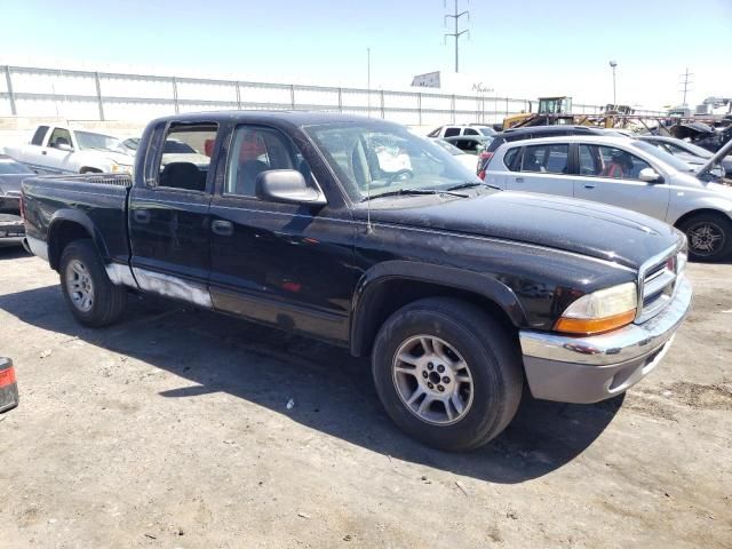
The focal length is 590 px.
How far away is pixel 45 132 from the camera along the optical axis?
13070mm

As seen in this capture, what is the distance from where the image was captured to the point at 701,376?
416 cm

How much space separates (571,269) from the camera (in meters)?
2.78

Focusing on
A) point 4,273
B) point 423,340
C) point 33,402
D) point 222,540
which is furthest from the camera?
point 4,273

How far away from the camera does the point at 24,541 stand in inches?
101

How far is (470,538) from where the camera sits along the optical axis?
100 inches

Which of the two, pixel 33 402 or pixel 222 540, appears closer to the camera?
pixel 222 540

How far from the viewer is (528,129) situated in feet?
35.8

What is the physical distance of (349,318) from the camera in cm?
347

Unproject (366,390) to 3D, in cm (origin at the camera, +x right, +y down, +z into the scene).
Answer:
(0, 80, 404)

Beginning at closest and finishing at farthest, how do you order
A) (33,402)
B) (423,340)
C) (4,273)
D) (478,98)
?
(423,340)
(33,402)
(4,273)
(478,98)

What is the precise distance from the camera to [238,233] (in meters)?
3.88

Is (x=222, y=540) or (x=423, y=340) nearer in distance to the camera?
(x=222, y=540)

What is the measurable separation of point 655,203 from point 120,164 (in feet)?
32.9

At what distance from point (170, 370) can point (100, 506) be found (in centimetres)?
166

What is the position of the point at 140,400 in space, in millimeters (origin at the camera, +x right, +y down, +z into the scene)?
(-1504, 842, 3910)

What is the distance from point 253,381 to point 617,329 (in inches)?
97.1

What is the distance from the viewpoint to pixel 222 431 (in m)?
3.48

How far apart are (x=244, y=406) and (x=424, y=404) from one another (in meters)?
1.24

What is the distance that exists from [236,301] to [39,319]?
2788 mm

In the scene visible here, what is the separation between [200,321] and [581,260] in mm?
3727

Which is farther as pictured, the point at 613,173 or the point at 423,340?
the point at 613,173

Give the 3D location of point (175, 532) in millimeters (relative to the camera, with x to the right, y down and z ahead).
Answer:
(-846, 1146, 2609)
